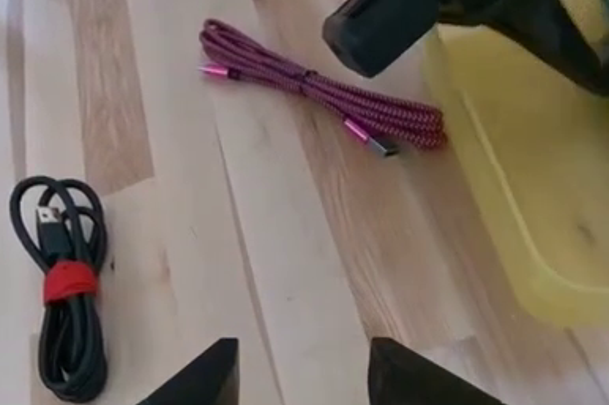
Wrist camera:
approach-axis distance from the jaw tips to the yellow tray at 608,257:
10.3 centimetres
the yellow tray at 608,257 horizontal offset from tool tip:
13.6 centimetres to the right
